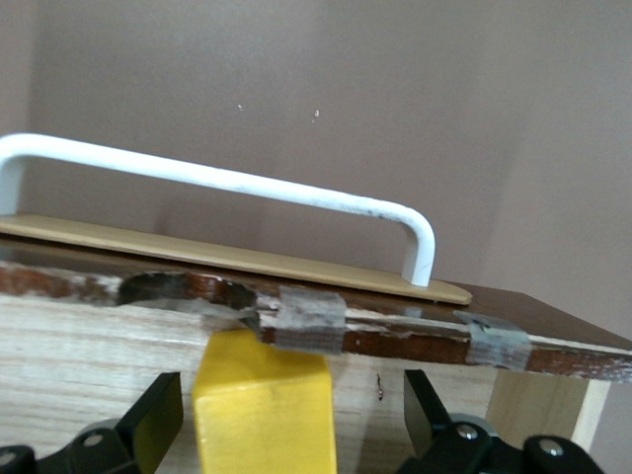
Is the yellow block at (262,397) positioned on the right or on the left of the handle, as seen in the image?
right
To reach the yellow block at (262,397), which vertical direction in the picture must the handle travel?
down
